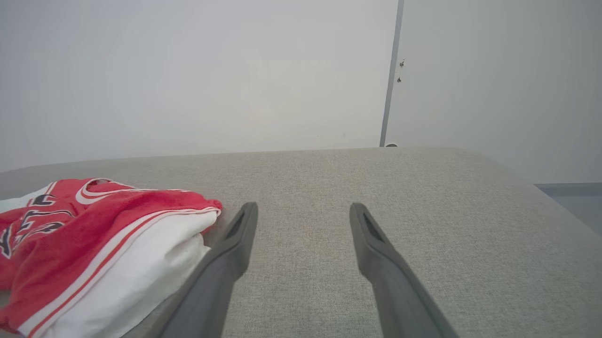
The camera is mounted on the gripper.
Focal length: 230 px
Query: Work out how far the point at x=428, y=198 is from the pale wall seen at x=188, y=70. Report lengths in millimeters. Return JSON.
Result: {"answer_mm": 558}
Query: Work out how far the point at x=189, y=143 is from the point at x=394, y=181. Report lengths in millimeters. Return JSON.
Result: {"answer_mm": 531}
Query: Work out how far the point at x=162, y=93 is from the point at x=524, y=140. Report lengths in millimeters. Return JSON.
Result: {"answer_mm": 1014}
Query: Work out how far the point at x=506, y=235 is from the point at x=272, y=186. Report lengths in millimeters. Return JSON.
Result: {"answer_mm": 278}
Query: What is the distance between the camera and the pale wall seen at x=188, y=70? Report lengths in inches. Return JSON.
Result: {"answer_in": 21.1}
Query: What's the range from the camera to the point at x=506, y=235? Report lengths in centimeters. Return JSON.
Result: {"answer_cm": 24.4}
